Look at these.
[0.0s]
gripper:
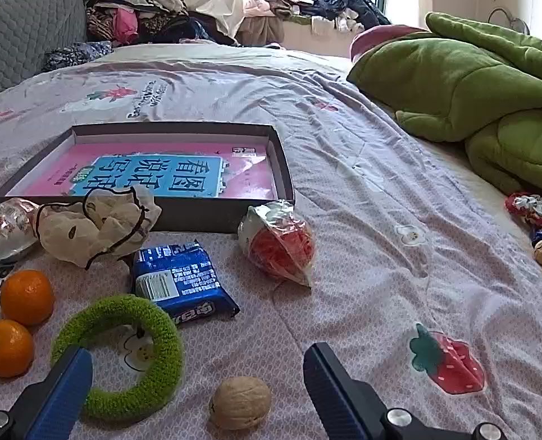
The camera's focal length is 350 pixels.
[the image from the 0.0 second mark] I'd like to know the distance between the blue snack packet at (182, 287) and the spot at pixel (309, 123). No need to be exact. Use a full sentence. The distance from the blue snack packet at (182, 287) to the spot at pixel (309, 123) is 18 in.
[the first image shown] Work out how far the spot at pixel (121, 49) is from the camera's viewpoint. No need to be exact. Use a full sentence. The spot at pixel (121, 49) is at a depth of 59 in.
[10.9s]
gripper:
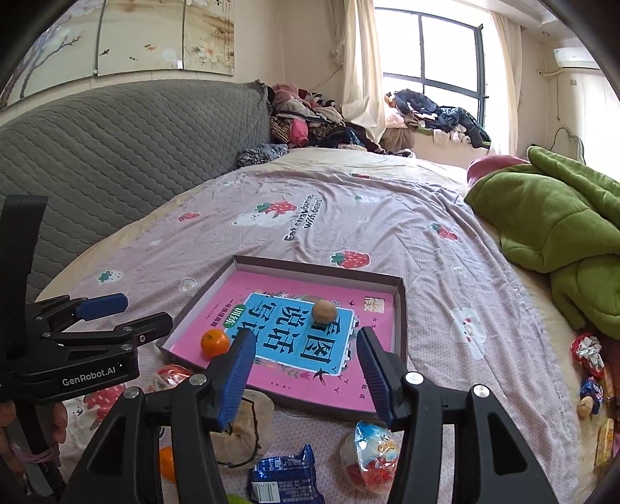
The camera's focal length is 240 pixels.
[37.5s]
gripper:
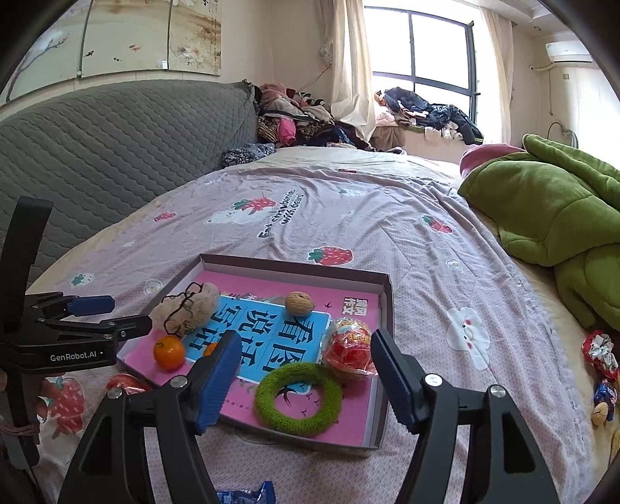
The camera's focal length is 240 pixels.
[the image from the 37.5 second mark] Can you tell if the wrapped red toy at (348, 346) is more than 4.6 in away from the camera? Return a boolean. true
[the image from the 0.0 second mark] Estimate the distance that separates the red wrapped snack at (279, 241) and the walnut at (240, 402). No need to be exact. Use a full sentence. The direct distance between the red wrapped snack at (279, 241) and the walnut at (240, 402) works out to 4 in.
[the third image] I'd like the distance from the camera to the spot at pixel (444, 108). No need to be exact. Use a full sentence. The z-distance from the camera to the spot at pixel (444, 108) is 75 in.
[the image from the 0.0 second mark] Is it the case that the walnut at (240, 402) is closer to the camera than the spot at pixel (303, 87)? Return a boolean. true
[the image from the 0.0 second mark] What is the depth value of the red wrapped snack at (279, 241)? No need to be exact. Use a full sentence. The range from the camera to the red wrapped snack at (279, 241) is 9 in.
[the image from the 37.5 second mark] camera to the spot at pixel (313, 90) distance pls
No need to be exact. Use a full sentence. The spot at pixel (313, 90) has a depth from the camera of 78 in.
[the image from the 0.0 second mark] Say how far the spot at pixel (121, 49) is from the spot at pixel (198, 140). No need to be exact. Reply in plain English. Straight-line distance, the spot at pixel (121, 49) to the spot at pixel (198, 140): 57 in.
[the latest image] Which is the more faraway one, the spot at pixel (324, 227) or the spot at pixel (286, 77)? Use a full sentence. As for the spot at pixel (324, 227) and the spot at pixel (286, 77), the farther away is the spot at pixel (286, 77).
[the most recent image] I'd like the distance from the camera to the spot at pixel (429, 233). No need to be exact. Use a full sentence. The range from the camera to the spot at pixel (429, 233) is 17 in.
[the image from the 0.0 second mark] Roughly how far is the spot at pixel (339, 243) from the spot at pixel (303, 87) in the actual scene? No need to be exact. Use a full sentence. The spot at pixel (339, 243) and the spot at pixel (303, 87) sit about 22 in from each other.
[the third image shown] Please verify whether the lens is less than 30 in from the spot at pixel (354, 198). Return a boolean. true
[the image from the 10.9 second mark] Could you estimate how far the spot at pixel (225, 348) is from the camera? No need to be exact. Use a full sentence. Relative to the camera, the spot at pixel (225, 348) sits at a depth of 11 in.
